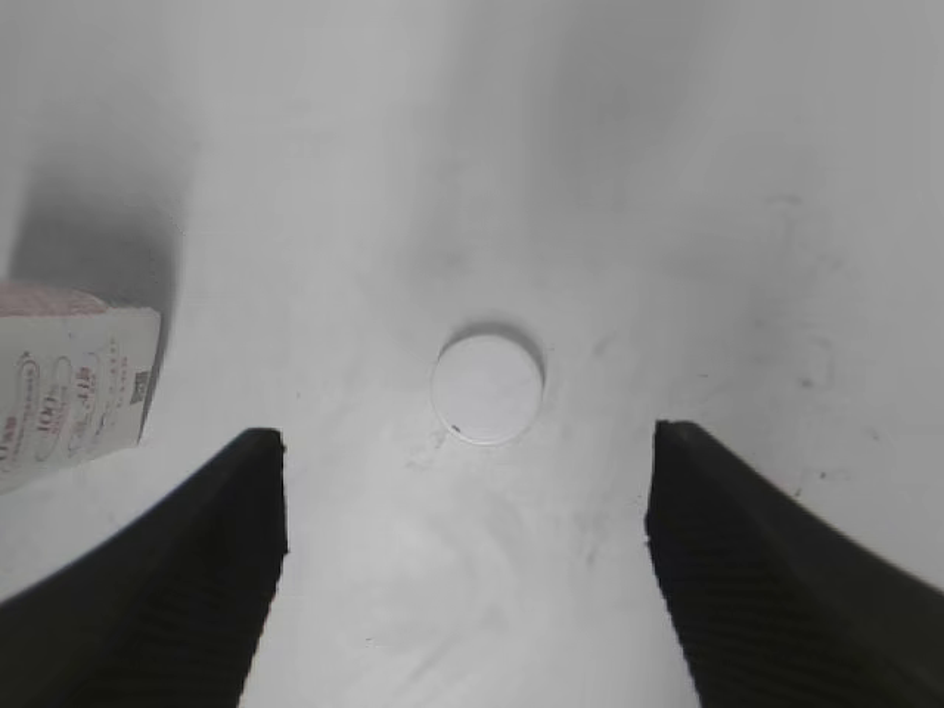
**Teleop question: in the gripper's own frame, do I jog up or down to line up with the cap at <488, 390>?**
Down.

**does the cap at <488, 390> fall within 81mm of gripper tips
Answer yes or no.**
No.

